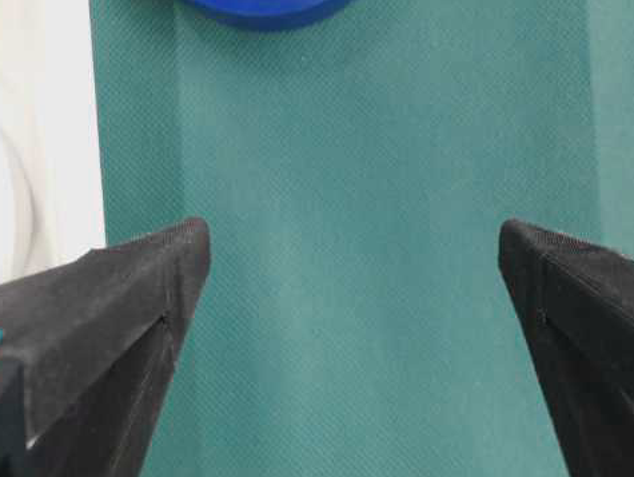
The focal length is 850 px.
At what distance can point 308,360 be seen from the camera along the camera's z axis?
0.24 metres

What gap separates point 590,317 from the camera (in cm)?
11.7

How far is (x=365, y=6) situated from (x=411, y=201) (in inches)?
2.22

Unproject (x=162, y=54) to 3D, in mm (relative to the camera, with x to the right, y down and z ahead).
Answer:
(-44, -52, 238)

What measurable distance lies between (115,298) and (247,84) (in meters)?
0.13

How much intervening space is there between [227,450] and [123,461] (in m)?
0.11

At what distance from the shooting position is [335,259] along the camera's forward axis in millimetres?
236

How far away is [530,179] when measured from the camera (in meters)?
0.23

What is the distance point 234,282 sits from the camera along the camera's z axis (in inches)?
9.33

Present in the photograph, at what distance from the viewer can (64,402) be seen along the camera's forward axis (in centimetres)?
10.9

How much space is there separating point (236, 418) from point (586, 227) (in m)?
0.11

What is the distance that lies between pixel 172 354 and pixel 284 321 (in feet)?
0.29

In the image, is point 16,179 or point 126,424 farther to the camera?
point 16,179

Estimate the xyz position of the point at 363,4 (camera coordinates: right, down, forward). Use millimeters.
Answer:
(13, -66, 237)

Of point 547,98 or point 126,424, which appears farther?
point 547,98

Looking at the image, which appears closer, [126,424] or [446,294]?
[126,424]

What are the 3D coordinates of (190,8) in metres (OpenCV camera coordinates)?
(-0.036, -0.065, 0.238)

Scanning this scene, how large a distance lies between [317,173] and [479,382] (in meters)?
0.07

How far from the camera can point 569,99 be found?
0.770 feet

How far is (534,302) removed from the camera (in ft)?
0.47

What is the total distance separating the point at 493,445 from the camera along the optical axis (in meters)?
0.23
